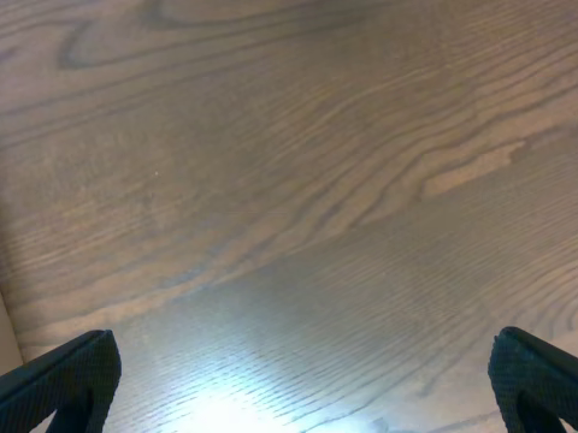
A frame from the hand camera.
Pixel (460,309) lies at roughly 38.1 centimeters from the camera.
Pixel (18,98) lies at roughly 38.2 centimeters from the camera.
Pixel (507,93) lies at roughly 39.0 centimeters from the camera.
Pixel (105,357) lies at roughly 9.3 centimeters from the camera.
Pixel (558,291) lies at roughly 38.4 centimeters from the camera.
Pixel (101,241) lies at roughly 37.8 centimeters from the camera.
